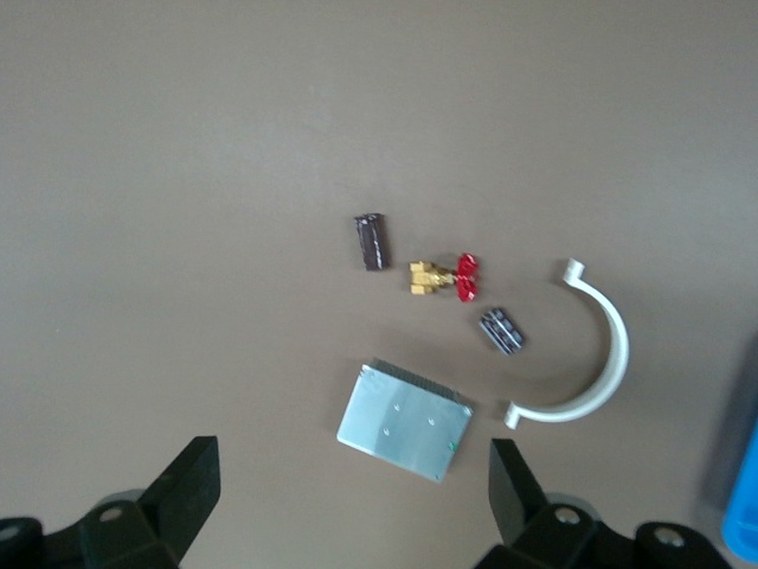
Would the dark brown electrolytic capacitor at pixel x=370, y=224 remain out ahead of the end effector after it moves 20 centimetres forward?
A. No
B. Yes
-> B. Yes
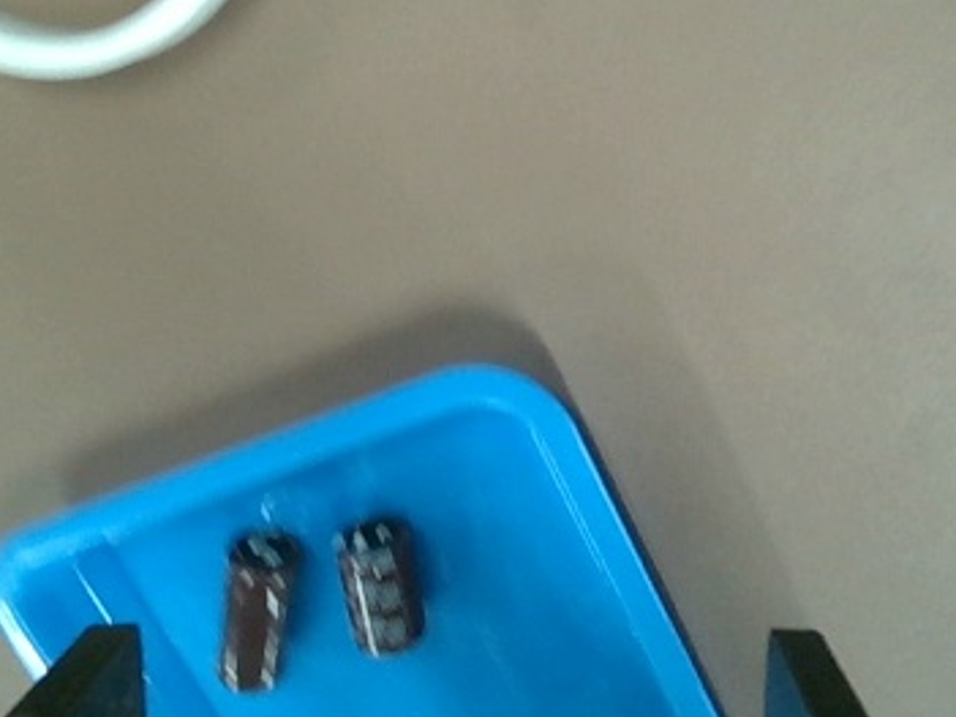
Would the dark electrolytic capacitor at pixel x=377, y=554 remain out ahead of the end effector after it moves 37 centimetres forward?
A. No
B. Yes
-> A. No
